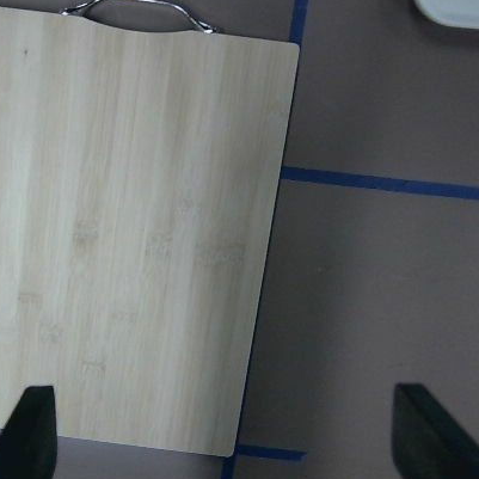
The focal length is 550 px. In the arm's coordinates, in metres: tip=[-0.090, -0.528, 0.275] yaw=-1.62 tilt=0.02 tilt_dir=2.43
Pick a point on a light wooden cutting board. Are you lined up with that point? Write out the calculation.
Light wooden cutting board: at (121, 151)
Going straight down, the gripper lands at: (199, 229)
Offset right in the picture ~ -0.059 m
Offset up in the picture ~ 0.062 m
Picture right, in the arm's axes = (cos(yaw), sin(yaw)) = (cos(-1.62), sin(-1.62)) = (-0.049, -0.999)
Picture up, in the arm's axes = (-sin(yaw), cos(yaw)) = (0.999, -0.049)
Move = offset right * picture right + offset up * picture up = -0.059 * (-0.049, -0.999) + 0.062 * (0.999, -0.049) = (0.065, 0.056) m
Target = tip + move = (-0.090, -0.528) + (0.065, 0.056) = (-0.025, -0.472) m
Distance to move = sqrt(0.065**2 + 0.056**2) = 0.086 m
Lined up (within 0.02 m)? 0.086 >= 0.02, so no
